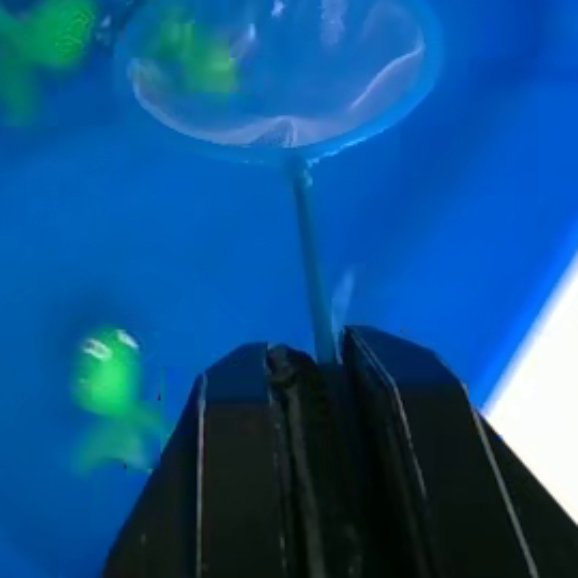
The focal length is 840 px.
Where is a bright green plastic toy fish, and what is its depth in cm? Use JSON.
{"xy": [46, 39], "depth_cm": 18.9}
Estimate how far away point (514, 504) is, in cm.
6.5
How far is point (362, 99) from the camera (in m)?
0.18
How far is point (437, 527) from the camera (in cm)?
6.2
